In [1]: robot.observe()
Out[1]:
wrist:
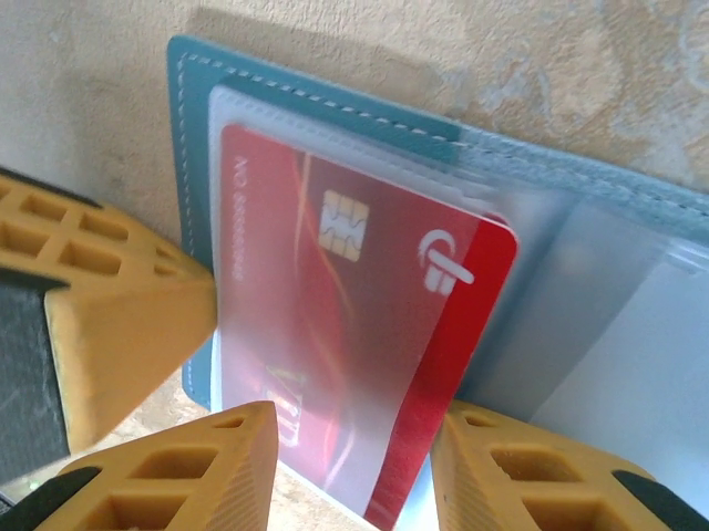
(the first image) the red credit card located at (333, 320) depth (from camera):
8.4 centimetres
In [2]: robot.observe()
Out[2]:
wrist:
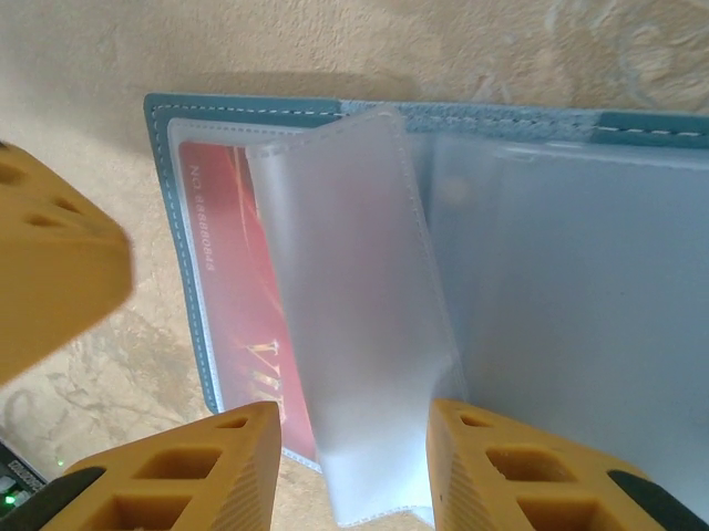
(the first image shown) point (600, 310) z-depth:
7.3 centimetres
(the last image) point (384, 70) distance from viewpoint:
8.0 centimetres
